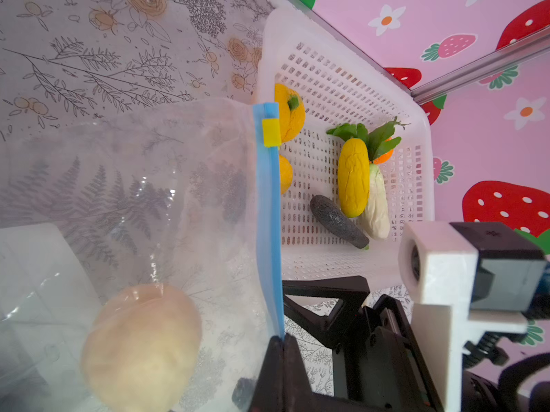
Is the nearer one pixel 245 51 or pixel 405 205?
pixel 245 51

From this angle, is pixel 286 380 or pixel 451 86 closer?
pixel 286 380

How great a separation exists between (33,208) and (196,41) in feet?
0.75

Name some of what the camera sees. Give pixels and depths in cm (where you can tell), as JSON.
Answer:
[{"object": "zip-top bag", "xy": [124, 185], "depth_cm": 23.1}, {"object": "zipper", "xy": [266, 214]}]

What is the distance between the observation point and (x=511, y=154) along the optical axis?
490 millimetres

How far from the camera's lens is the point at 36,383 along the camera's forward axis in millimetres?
178

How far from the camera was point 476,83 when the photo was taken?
55.4 cm

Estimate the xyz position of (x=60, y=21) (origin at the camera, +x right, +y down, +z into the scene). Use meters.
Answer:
(-0.187, -0.152, 0.217)

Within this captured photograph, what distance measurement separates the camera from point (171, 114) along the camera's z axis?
10.30 inches

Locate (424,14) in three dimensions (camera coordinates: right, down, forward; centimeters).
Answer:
(28.1, -33.4, 43.5)

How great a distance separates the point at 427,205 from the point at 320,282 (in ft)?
1.03

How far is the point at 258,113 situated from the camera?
0.10m

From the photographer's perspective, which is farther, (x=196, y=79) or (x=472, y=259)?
(x=196, y=79)

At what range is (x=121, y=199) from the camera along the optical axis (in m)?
0.23

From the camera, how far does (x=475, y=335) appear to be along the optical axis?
0.10 m

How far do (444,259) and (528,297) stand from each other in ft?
0.12

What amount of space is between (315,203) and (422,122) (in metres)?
0.23

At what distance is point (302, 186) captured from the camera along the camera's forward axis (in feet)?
1.18
